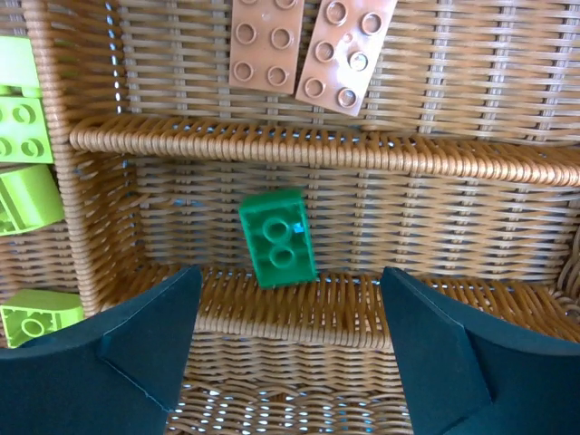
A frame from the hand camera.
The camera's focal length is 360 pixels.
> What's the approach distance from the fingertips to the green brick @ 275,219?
Roughly 0.03 meters.
